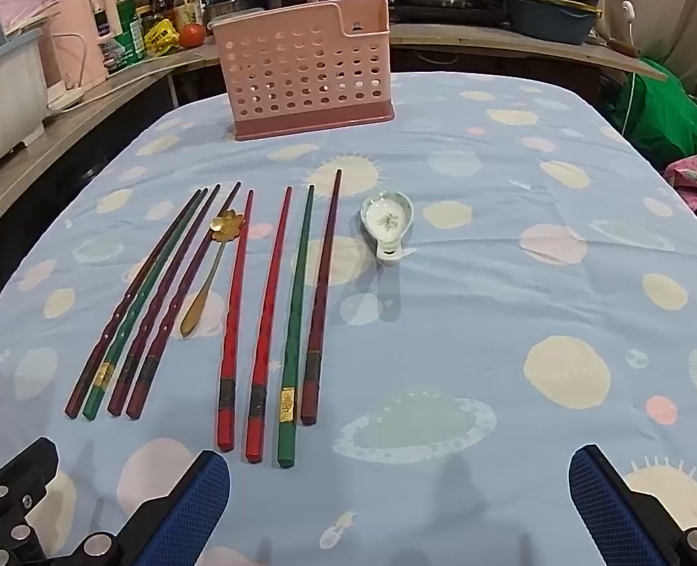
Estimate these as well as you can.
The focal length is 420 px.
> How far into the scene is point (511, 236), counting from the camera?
roughly 27.5 centimetres
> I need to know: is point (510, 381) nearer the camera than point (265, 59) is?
yes
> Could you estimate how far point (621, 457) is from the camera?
roughly 15.3 centimetres
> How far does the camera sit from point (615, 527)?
roughly 6.8 centimetres
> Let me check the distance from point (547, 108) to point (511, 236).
roughly 32.0 centimetres
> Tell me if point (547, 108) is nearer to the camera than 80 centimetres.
yes
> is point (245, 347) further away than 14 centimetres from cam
yes
